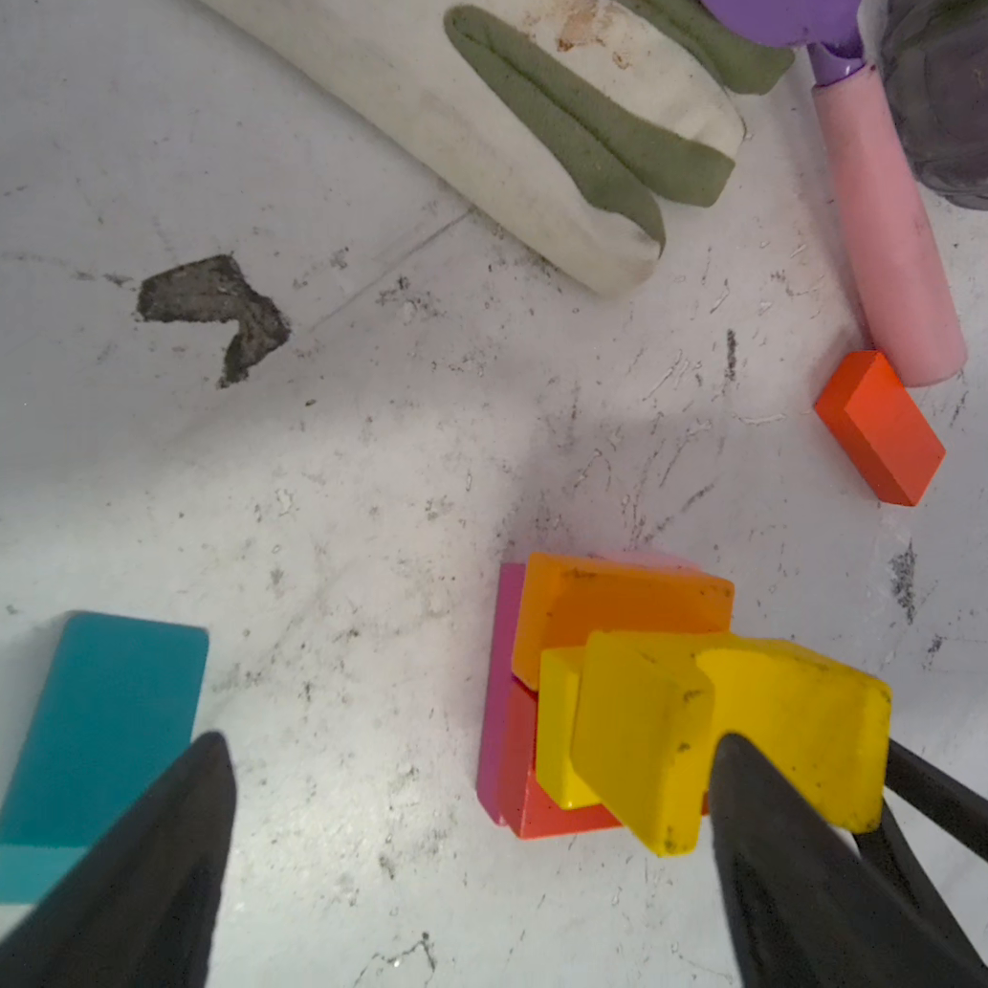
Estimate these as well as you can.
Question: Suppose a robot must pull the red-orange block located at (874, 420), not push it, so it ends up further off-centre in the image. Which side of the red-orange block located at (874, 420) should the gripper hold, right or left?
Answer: right

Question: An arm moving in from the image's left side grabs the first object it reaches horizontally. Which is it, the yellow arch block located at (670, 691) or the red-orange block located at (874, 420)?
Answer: the yellow arch block

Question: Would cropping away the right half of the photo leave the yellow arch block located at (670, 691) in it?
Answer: no

